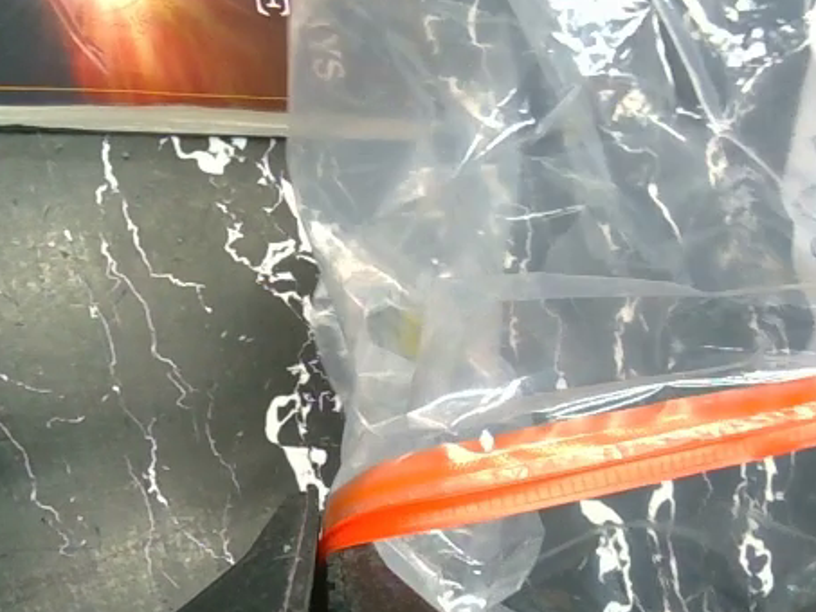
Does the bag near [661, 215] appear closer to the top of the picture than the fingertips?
Yes
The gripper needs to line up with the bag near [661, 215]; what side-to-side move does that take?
6.9 inches right
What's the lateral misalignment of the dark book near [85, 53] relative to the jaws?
3.3 inches left
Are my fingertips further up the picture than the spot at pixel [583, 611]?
Yes
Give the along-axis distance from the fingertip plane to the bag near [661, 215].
Around 10.5 inches
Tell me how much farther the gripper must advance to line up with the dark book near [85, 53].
Around 7.4 inches
